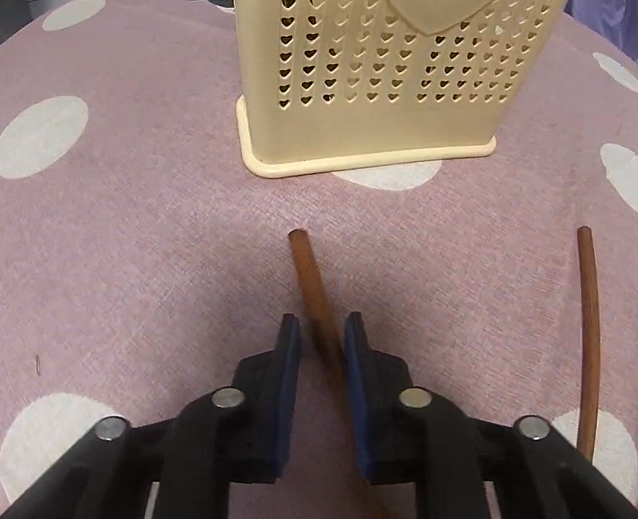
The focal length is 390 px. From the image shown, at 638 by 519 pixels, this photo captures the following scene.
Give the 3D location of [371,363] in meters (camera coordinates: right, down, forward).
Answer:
(0.013, 0.026, 0.093)

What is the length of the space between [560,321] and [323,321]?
101 mm

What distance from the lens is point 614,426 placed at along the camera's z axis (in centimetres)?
11.6

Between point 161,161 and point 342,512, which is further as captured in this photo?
point 161,161

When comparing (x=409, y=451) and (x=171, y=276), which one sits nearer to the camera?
(x=409, y=451)

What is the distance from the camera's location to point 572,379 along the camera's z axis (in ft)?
0.418

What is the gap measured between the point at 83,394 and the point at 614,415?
0.208 m

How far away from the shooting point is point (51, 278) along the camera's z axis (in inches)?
5.24

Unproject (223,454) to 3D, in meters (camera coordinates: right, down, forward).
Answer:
(-0.019, 0.040, 0.070)

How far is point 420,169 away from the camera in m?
0.176

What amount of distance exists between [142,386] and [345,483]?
0.241 ft

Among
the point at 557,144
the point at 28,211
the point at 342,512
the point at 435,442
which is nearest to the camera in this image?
the point at 435,442

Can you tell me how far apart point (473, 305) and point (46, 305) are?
0.170 m

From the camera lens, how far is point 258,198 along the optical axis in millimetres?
161

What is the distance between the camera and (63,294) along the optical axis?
130mm

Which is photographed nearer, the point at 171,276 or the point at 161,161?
the point at 171,276

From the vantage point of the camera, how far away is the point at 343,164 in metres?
0.168

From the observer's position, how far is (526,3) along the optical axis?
10.6cm

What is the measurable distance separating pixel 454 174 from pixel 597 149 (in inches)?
5.09

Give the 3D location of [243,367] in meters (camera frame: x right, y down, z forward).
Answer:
(-0.020, 0.029, 0.100)

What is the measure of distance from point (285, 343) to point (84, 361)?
7.8 centimetres

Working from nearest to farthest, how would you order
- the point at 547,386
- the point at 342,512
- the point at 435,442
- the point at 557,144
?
the point at 435,442 → the point at 342,512 → the point at 547,386 → the point at 557,144

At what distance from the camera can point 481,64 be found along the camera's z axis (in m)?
0.134
